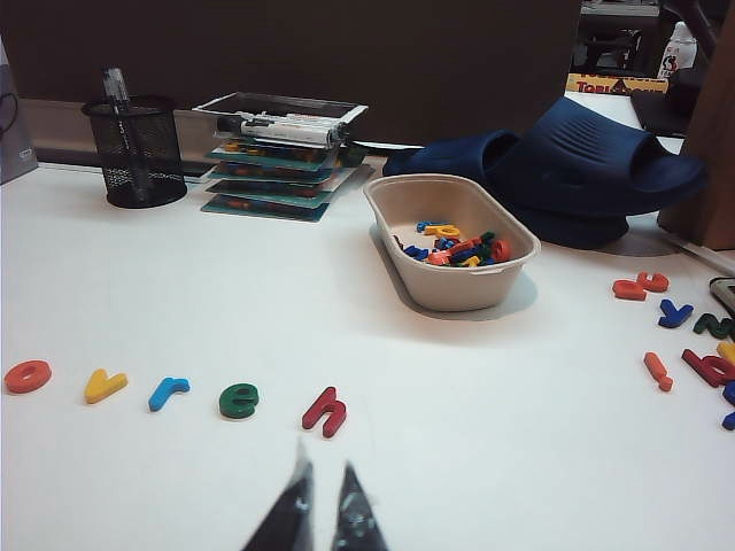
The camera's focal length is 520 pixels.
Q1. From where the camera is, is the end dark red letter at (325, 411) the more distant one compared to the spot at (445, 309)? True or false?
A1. false

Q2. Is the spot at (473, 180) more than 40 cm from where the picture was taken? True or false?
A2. true

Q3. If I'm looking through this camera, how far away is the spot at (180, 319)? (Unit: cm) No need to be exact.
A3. The distance between the lens and the spot at (180, 319) is 39 cm.

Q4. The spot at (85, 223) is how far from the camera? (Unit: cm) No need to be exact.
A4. The distance from the camera to the spot at (85, 223) is 52 cm.

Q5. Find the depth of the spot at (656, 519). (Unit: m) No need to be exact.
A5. Along the camera's viewing axis, the spot at (656, 519) is 0.25 m out.

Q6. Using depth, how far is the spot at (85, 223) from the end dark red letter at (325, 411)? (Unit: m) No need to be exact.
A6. The segment joining the spot at (85, 223) and the end dark red letter at (325, 411) has a length of 0.36 m.

